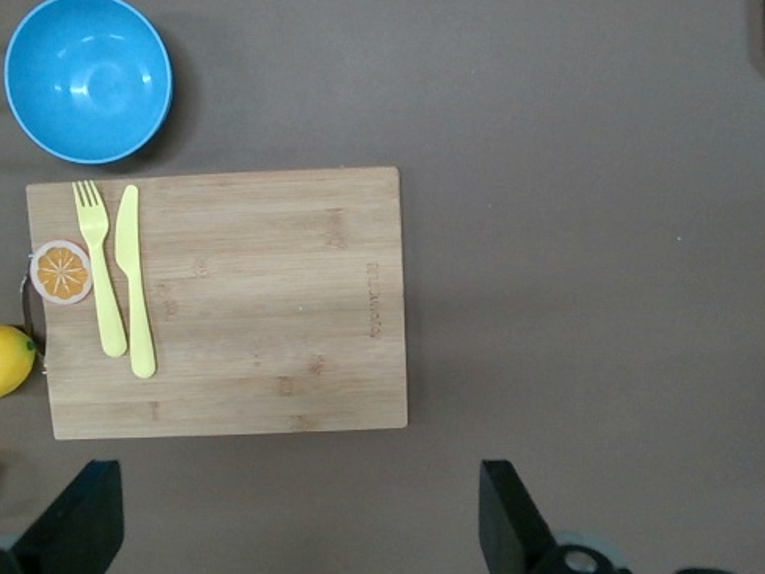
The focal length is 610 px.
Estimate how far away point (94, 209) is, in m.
0.531
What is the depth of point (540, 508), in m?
0.577
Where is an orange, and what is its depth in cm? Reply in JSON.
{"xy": [61, 267], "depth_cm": 53.9}
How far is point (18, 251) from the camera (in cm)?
55.5
